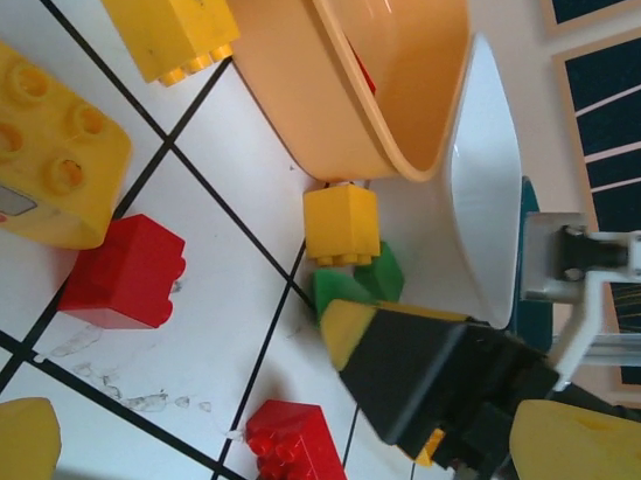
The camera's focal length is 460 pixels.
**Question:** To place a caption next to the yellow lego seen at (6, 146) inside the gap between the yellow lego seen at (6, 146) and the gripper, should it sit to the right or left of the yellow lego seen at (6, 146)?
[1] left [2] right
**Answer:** 2

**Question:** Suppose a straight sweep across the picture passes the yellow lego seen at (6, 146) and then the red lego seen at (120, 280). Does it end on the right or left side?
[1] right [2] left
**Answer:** 1

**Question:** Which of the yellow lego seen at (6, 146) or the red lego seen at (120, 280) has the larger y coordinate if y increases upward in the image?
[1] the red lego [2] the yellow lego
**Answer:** 2

